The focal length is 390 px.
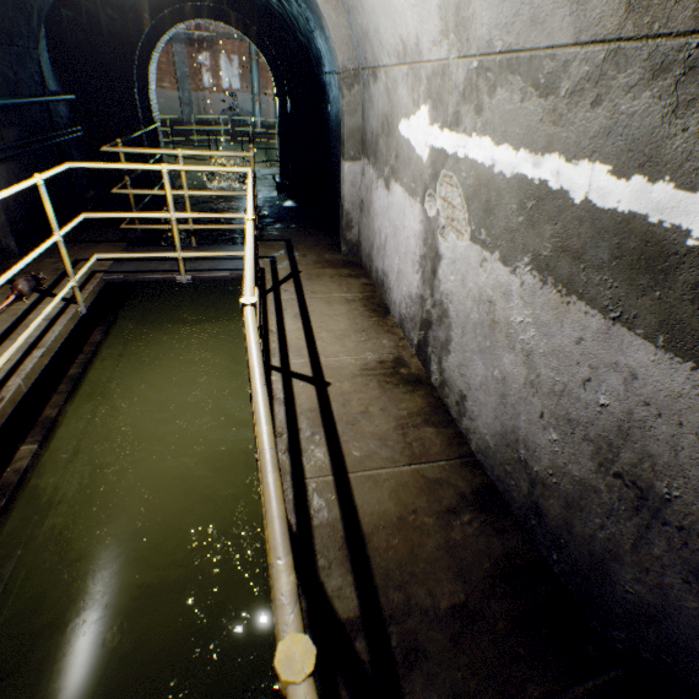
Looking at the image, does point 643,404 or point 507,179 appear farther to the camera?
point 507,179

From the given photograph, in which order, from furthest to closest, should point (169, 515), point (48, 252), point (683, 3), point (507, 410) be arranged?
point (48, 252)
point (169, 515)
point (507, 410)
point (683, 3)

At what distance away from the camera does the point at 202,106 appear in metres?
22.0

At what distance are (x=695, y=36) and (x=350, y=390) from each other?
261cm

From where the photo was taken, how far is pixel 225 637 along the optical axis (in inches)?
102

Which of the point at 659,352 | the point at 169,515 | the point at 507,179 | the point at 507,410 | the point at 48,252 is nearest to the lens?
the point at 659,352

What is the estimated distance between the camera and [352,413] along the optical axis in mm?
2951

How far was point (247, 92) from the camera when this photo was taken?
73.0ft

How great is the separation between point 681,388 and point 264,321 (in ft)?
10.9

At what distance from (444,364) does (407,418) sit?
1.68 ft

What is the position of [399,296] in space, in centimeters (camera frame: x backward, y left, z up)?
(-398, -51, 55)

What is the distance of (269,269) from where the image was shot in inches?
200

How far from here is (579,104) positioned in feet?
4.92

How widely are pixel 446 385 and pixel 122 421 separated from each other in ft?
10.8

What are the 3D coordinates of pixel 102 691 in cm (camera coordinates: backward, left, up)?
(-235, 143, -198)

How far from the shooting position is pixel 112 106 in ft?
30.5

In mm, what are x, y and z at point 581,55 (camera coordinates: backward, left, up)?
(-1429, -871, 1102)

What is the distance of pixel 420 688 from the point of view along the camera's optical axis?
64.8 inches

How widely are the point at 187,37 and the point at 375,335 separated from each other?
80.6 feet

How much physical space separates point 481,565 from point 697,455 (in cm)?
118

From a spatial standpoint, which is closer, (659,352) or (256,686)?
(659,352)

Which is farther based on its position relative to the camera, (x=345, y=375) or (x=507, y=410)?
(x=345, y=375)

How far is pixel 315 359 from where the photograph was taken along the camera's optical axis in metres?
3.49
